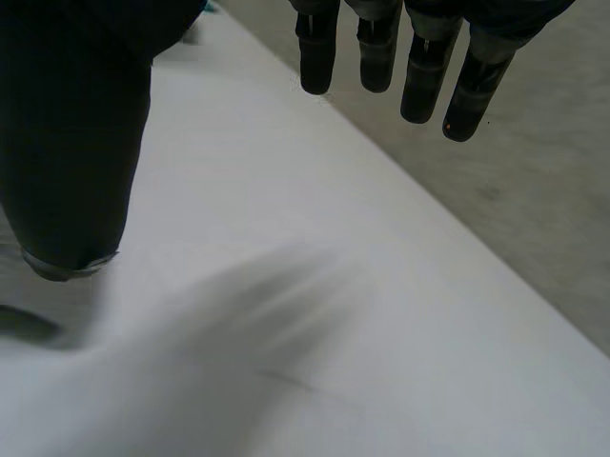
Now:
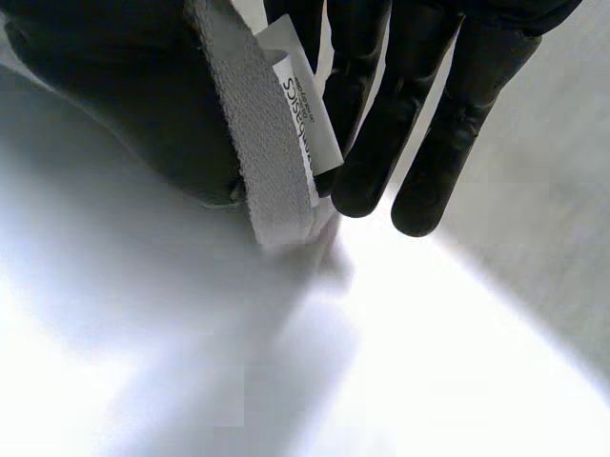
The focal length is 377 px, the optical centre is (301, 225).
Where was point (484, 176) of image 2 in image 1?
[563, 216]
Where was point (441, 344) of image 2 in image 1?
[543, 379]
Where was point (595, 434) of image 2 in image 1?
out of view
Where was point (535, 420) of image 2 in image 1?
out of view
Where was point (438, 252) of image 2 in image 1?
[517, 286]
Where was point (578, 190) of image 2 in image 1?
out of view
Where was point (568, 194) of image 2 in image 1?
out of view
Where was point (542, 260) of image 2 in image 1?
out of view
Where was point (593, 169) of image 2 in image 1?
out of view
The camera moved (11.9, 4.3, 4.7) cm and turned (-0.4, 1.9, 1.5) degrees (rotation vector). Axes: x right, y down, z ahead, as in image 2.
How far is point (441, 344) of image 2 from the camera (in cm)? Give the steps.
Same point in image 1: (543, 379)
Lens distortion: small
Corrected for the turn = (543, 379) rotated by (0.4, -1.9, -1.5) degrees = (529, 367)
Shift in x = 529 - 441 = 88 px
Pixels from centre = 529 - 301 = 228 px
Depth = (focal length × move right - pixels from centre × move ahead) / shift = (377 × 11.9 - 228 × 4.7) / 88 = (4486.3 - 1071.6) / 88 = 3414.7 / 88 = 38.8 cm
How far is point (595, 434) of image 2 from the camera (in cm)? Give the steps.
Same point in image 1: out of view, so can't triangulate
Estimated depth ≈ 41.0 cm
